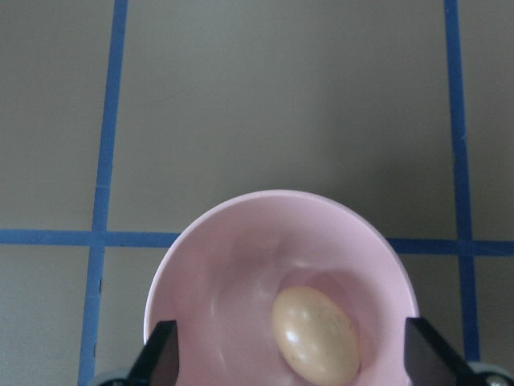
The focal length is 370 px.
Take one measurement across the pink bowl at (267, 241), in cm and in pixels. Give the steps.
True size ≈ 13.1 cm
Edges: (150, 288), (411, 288)
Apparent size = 411 - 150 = 261 px
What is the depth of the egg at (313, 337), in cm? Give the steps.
True size ≈ 4.2 cm
Edges: (288, 363), (342, 310)
Apparent size = √((342 - 288)² + (363 - 310)²) = 76 px
Depth = focal length · true size / apparent size = 370 · 4.2 / 76 = 20.4 cm
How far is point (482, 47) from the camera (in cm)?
25.8
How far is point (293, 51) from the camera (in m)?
0.26
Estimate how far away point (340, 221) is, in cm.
19.8
